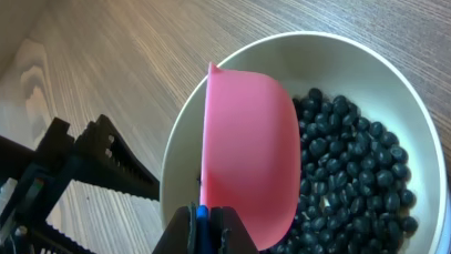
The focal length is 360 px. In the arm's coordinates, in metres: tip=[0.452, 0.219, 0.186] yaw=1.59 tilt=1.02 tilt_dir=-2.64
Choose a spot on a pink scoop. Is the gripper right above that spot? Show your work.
Pink scoop: at (252, 139)
Where the gripper would land: (266, 230)
Gap right in the image ≈ 0.001 m
Gap up in the image ≈ 0.029 m
Image right, in the arm's axes = (cos(yaw), sin(yaw)) = (cos(1.59), sin(1.59)) = (-0.019, 1.000)
Image up, in the arm's axes = (-sin(yaw), cos(yaw)) = (-1.000, -0.019)
Move = gap right × image right + gap up × image up = 0.001 × (-0.019, 1.000) + 0.029 × (-1.000, -0.019) = (-0.029, 0.000) m
New position = tip + move = (0.452, 0.219) + (-0.029, 0.000) = (0.423, 0.219) m
Distance to move = √((-0.029)² + 0.000²) = 0.029 m
Lined up (within 0.02 m)? 0.029 ≥ 0.02, so no
